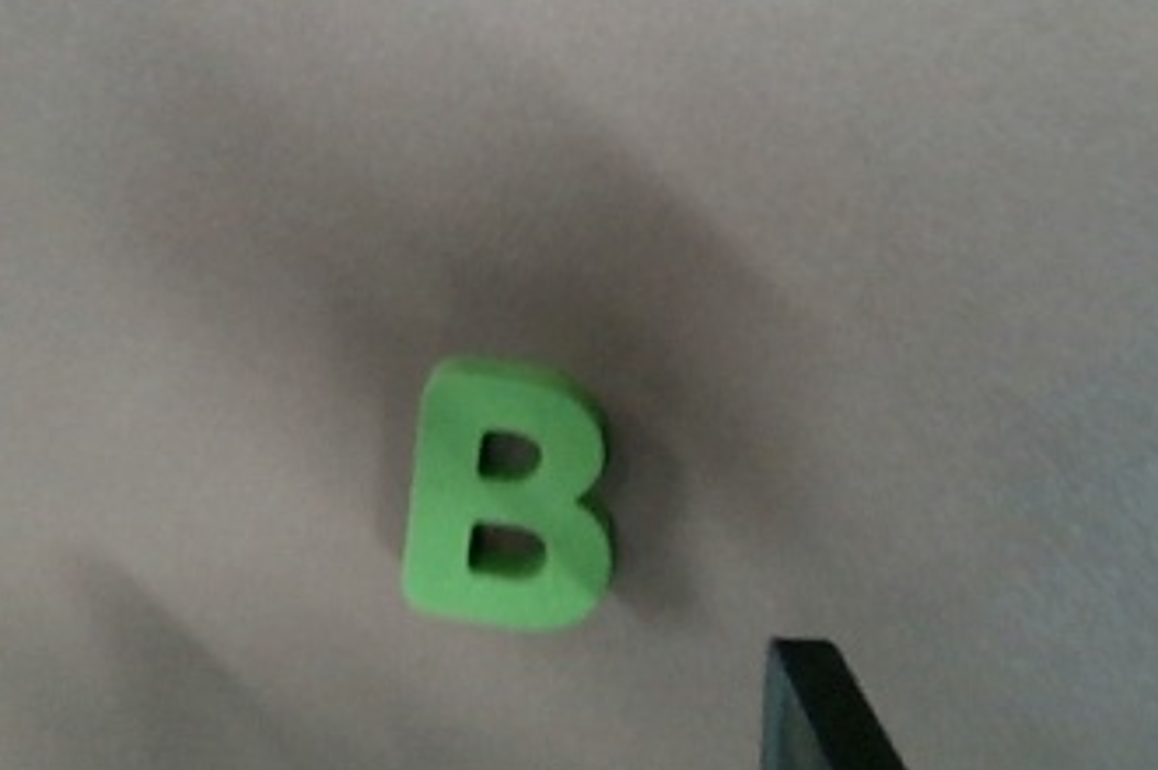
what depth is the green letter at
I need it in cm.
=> 17.3
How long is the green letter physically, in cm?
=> 3.3
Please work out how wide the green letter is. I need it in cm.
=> 2.2
